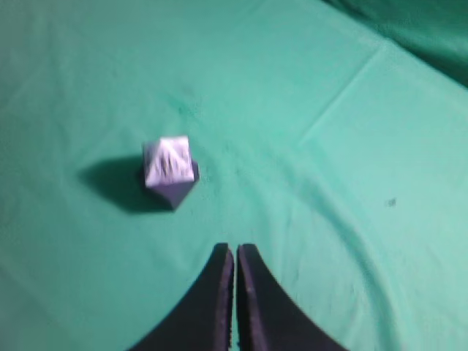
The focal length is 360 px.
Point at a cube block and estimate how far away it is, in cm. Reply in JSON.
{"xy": [175, 192], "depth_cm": 45.5}
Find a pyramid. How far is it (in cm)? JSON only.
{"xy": [170, 162], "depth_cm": 43.3}
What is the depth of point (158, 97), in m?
0.56
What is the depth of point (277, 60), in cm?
60.1
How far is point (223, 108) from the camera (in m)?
0.56
